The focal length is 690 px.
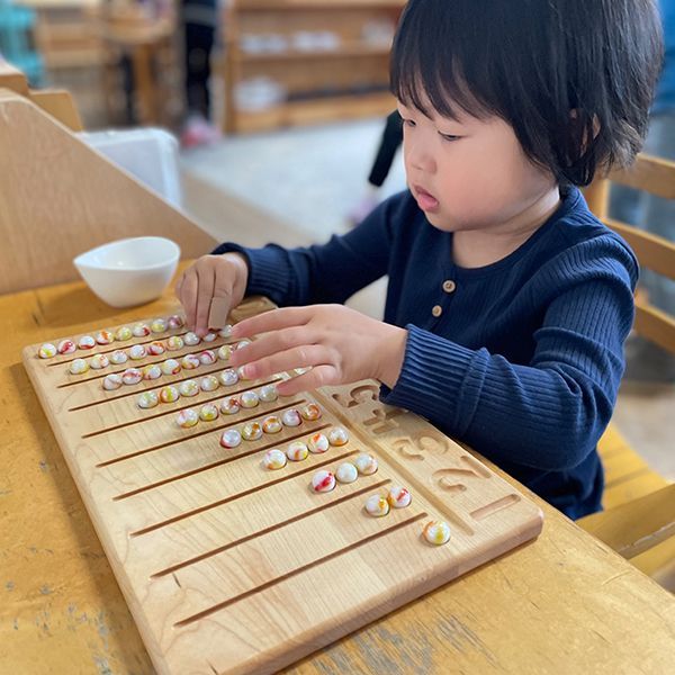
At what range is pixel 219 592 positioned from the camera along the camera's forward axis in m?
0.43

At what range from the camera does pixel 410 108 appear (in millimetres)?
693

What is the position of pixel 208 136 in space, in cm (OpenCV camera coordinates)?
(-80, -124, 430)

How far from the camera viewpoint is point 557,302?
0.69 meters

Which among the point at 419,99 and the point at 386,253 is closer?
the point at 419,99

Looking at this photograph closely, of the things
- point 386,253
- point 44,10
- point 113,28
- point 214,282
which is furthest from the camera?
point 44,10

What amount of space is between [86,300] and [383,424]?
48 centimetres

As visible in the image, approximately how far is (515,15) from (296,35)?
464 cm

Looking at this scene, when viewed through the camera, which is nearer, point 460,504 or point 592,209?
point 460,504

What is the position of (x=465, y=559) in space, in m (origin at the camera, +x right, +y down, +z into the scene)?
(0.09, 0.15, 0.47)

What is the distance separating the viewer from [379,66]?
5395 millimetres

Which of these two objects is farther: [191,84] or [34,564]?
[191,84]

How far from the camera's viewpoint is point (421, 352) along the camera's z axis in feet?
2.02

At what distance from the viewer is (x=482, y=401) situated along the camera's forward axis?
60 cm

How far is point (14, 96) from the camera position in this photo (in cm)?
87

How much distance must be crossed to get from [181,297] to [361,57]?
4.98 meters

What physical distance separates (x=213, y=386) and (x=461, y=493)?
0.26 m

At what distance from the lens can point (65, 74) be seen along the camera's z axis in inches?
228

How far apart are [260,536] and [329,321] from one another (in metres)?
0.22

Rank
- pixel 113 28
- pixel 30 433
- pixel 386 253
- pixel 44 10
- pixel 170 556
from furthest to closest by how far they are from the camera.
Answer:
pixel 44 10 > pixel 113 28 > pixel 386 253 > pixel 30 433 > pixel 170 556

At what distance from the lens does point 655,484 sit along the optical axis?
3.15 ft

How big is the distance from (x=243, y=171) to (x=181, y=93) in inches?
37.5

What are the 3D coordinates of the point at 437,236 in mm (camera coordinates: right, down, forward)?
(128, -130, 894)
